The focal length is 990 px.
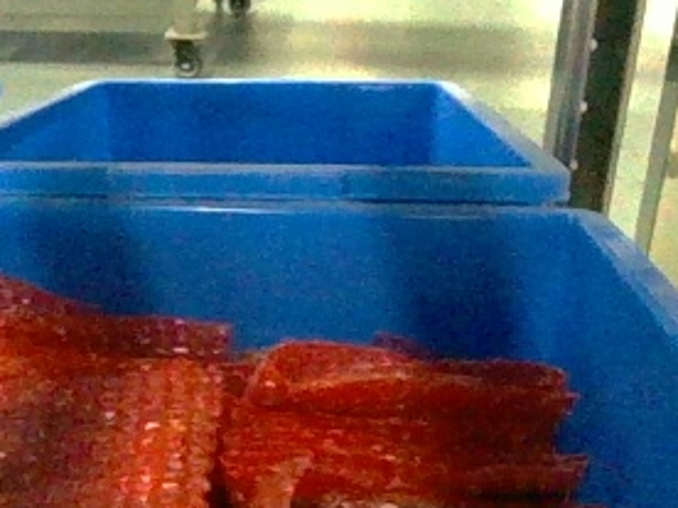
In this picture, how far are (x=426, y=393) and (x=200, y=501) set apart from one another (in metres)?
0.113

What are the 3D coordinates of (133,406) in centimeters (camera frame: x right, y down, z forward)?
(-8.5, 6.4, 40.3)

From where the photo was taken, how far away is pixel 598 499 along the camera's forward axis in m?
0.381

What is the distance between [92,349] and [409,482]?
0.164m

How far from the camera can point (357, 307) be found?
0.511m

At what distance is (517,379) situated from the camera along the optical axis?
425 mm

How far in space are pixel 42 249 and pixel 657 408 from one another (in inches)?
12.15

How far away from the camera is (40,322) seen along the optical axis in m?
0.458

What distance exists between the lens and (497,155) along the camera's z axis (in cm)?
63.6

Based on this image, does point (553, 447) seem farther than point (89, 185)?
No

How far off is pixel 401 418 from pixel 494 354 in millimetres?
112

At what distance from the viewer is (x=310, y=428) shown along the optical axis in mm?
409

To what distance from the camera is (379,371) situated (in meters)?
0.419

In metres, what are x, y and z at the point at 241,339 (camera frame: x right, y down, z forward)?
(-0.051, 0.045, 0.509)

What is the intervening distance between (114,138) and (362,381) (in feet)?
1.944

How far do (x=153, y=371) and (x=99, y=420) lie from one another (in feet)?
0.132

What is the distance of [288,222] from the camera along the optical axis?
49.9 centimetres

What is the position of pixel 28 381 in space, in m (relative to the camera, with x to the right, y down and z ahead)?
(-0.138, 0.057, 0.427)

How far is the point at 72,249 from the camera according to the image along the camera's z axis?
498 millimetres

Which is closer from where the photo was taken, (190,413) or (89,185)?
(190,413)
